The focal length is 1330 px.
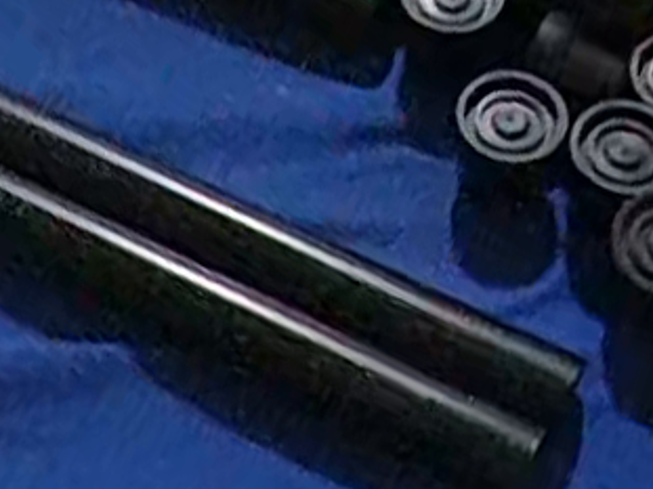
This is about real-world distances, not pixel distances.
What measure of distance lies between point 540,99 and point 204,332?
0.128 metres

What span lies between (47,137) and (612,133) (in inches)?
7.11

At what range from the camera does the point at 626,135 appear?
41.7 cm

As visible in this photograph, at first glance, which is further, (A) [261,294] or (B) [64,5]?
(B) [64,5]

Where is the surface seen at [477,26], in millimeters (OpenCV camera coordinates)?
(50, -72, 432)

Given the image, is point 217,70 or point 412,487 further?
point 217,70

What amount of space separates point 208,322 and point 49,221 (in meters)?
0.060

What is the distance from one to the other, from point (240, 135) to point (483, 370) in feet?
0.369

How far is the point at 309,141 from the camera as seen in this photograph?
440 mm

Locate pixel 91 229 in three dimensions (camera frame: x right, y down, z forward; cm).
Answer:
(-7.2, -0.5, 41.4)

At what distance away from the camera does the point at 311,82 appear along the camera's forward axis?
45.5cm

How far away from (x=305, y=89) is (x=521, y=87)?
0.076 metres

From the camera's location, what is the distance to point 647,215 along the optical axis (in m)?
0.401

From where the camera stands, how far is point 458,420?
1.268ft

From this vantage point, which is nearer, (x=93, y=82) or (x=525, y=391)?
(x=525, y=391)

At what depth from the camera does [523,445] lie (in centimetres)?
38.3

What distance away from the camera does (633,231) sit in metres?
0.399

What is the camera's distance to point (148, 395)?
0.399 m

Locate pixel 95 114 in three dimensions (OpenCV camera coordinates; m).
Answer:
(-0.074, -0.042, 0.435)

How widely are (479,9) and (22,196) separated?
157mm

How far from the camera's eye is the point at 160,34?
44.9 cm
